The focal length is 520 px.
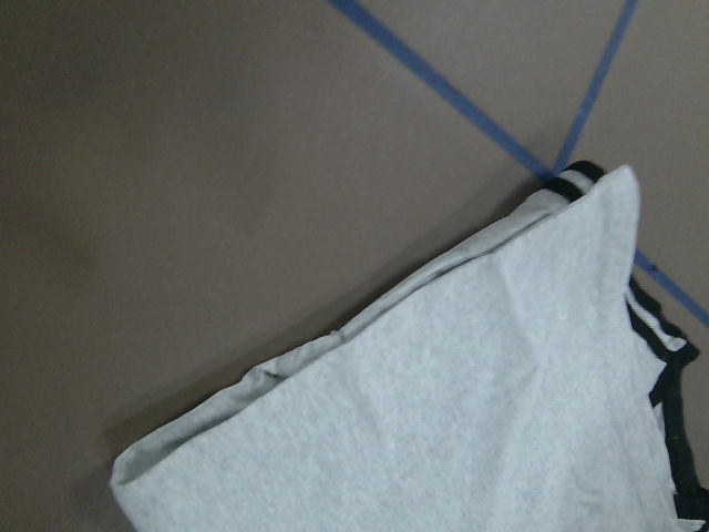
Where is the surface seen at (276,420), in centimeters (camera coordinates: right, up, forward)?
(-4.1, -7.8, 26.7)

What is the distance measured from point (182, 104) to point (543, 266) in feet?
0.77

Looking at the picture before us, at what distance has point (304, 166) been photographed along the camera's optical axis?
27.4cm

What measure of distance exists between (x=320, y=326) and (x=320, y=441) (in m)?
0.06

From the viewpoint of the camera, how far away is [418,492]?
30.1 centimetres

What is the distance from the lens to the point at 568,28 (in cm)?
35.9

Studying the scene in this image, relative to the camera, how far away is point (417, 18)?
0.980 feet

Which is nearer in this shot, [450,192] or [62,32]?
[62,32]

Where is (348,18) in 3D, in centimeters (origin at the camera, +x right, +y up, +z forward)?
(-0.4, 13.5, 27.8)

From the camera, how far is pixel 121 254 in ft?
0.77

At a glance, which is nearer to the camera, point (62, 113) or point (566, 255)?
point (62, 113)

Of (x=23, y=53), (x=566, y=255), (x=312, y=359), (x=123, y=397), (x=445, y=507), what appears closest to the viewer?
(x=23, y=53)

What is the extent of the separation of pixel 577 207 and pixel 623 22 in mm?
162

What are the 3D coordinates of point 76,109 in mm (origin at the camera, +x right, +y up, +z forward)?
(-120, 69, 222)

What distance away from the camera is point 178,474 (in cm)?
24.8

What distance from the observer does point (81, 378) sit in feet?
0.76

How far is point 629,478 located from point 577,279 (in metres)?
0.18

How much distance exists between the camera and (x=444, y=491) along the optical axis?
30.9 centimetres

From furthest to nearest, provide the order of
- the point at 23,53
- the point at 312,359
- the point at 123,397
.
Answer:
the point at 312,359, the point at 123,397, the point at 23,53

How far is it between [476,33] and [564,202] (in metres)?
0.12

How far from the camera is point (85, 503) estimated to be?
0.24 metres

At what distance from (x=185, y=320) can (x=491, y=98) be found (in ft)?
0.76

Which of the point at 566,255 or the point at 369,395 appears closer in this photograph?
the point at 369,395
